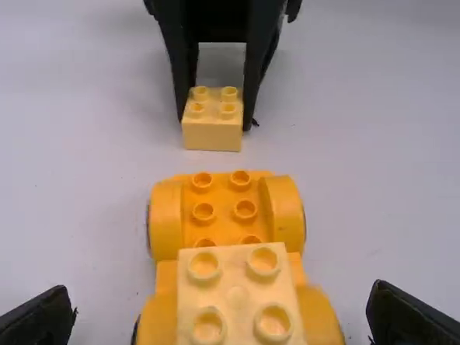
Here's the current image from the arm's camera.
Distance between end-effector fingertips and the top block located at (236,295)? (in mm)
15
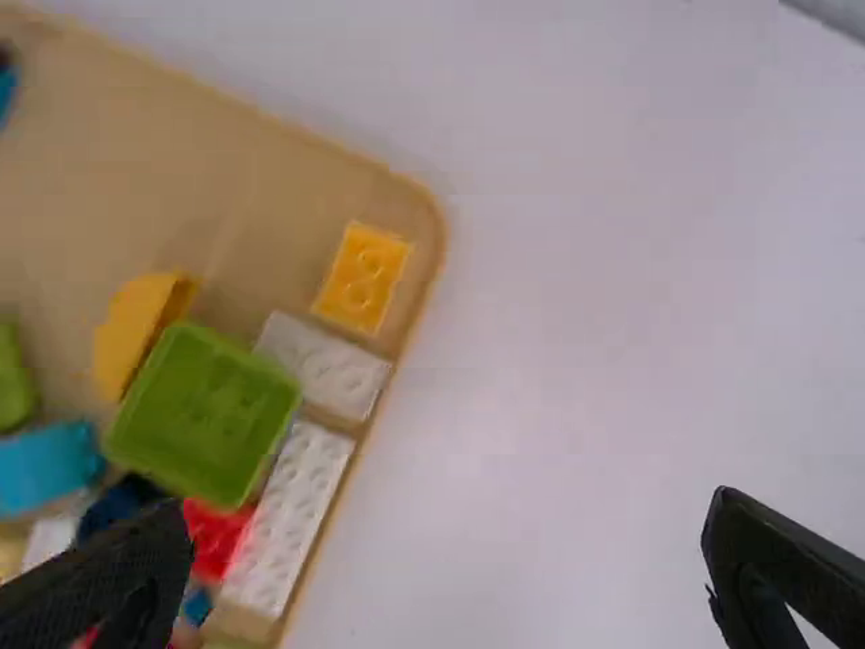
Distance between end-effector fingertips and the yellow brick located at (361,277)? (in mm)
176
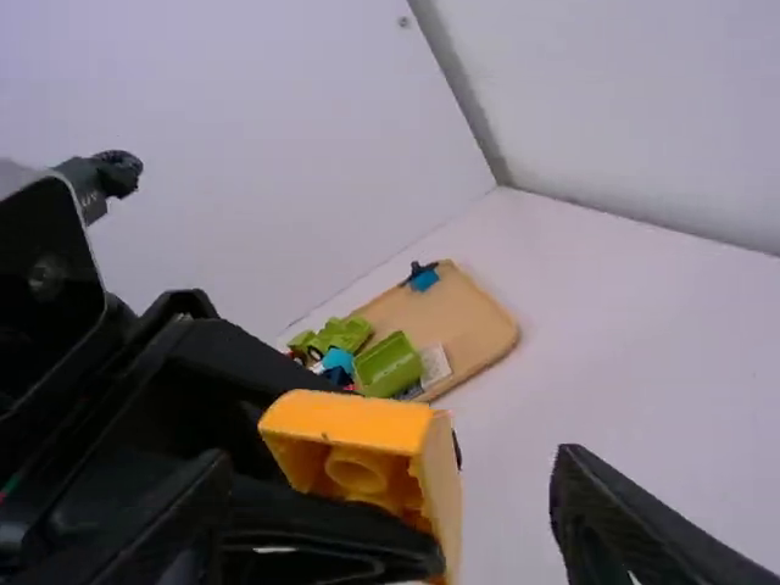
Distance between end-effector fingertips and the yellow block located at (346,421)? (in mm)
16
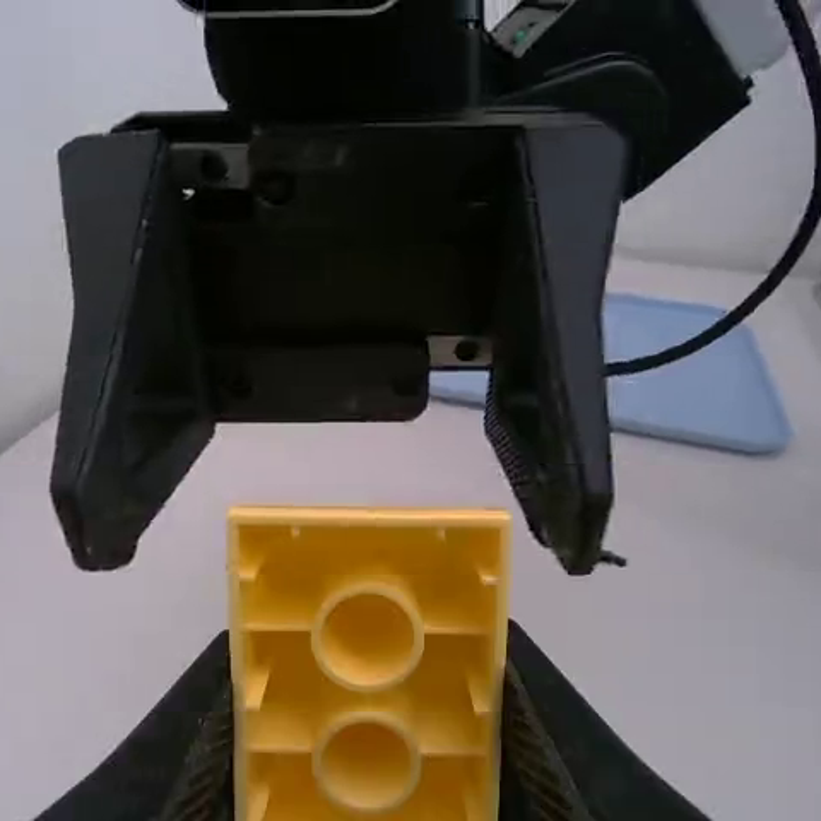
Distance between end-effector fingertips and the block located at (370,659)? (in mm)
16
